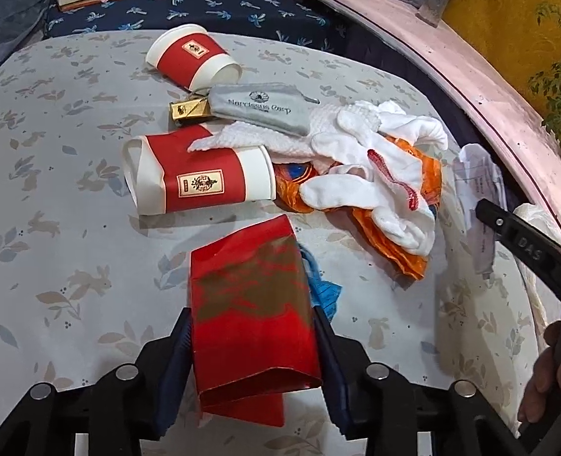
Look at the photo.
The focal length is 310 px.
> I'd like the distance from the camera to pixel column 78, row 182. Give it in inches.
It's about 7.4in away.
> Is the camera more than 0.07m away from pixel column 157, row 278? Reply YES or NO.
YES
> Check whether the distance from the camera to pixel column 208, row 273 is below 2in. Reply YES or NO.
NO
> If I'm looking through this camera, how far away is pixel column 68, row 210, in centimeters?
Its depth is about 17.4cm.
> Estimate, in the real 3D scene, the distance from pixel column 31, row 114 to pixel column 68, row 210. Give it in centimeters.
~14.6cm
